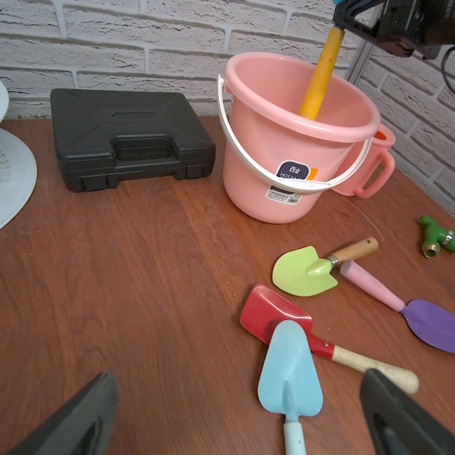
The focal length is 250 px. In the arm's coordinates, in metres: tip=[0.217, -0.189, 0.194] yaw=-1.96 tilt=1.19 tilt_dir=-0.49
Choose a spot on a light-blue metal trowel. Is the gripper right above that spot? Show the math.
Light-blue metal trowel: pixel (290, 374)
Where the gripper would land: (189, 431)
Offset right in the picture ≈ 0.099 m
Offset up in the picture ≈ 0.046 m
Picture right, in the arm's axes = (cos(yaw), sin(yaw)) = (cos(-1.96), sin(-1.96)) = (-0.379, -0.925)
Picture up, in the arm's axes = (-sin(yaw), cos(yaw)) = (0.925, -0.379)
Move = offset right × picture right + offset up × picture up = 0.099 × (-0.379, -0.925) + 0.046 × (0.925, -0.379) = (0.005, -0.109) m
Goal = tip + move = (0.217, -0.189) + (0.005, -0.109) = (0.222, -0.298) m
Distance to move = √(0.005² + (-0.109)²) = 0.109 m
Lined up (within 0.02 m)? 0.109 ≥ 0.02, so no
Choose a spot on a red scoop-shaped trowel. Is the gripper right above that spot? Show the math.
Red scoop-shaped trowel: pixel (272, 311)
Where the gripper would land: (189, 431)
Offset right in the picture ≈ 0.086 m
Offset up in the picture ≈ 0.113 m
Picture right, in the arm's axes = (cos(yaw), sin(yaw)) = (cos(-1.96), sin(-1.96)) = (-0.379, -0.925)
Picture up, in the arm's axes = (-sin(yaw), cos(yaw)) = (0.925, -0.379)
Move = offset right × picture right + offset up × picture up = 0.086 × (-0.379, -0.925) + 0.113 × (0.925, -0.379) = (0.072, -0.122) m
Goal = tip + move = (0.217, -0.189) + (0.072, -0.122) = (0.289, -0.311) m
Distance to move = √(0.072² + (-0.122)²) = 0.142 m
Lined up (within 0.02 m)? 0.142 ≥ 0.02, so no
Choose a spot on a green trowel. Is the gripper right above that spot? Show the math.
Green trowel: pixel (299, 271)
Where the gripper would land: (189, 431)
Offset right in the picture ≈ 0.138 m
Offset up in the picture ≈ 0.182 m
Picture right, in the arm's axes = (cos(yaw), sin(yaw)) = (cos(-1.96), sin(-1.96)) = (-0.379, -0.925)
Picture up, in the arm's axes = (-sin(yaw), cos(yaw)) = (0.925, -0.379)
Move = offset right × picture right + offset up × picture up = 0.138 × (-0.379, -0.925) + 0.182 × (0.925, -0.379) = (0.116, -0.197) m
Goal = tip + move = (0.217, -0.189) + (0.116, -0.197) = (0.333, -0.386) m
Distance to move = √(0.116² + (-0.197)²) = 0.229 m
Lined up (within 0.02 m)? 0.229 ≥ 0.02, so no
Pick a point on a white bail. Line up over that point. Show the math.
White bail: pixel (251, 165)
Where the gripper would land: (189, 431)
Offset right in the picture ≈ 0.036 m
Offset up in the picture ≈ 0.254 m
Picture right, in the arm's axes = (cos(yaw), sin(yaw)) = (cos(-1.96), sin(-1.96)) = (-0.379, -0.925)
Picture up, in the arm's axes = (-sin(yaw), cos(yaw)) = (0.925, -0.379)
Move = offset right × picture right + offset up × picture up = 0.036 × (-0.379, -0.925) + 0.254 × (0.925, -0.379) = (0.221, -0.130) m
Goal = tip + move = (0.217, -0.189) + (0.221, -0.130) = (0.438, -0.319) m
Distance to move = √(0.221² + (-0.130)²) = 0.256 m
Lined up before moving (within 0.02 m)? 0.256 ≥ 0.02, so no
